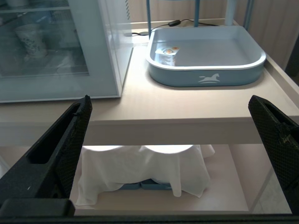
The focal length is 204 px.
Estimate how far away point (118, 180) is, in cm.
80.7
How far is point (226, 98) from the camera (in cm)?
51.1
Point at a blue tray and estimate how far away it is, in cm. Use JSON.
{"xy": [207, 74], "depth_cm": 53.5}
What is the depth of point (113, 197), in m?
0.839
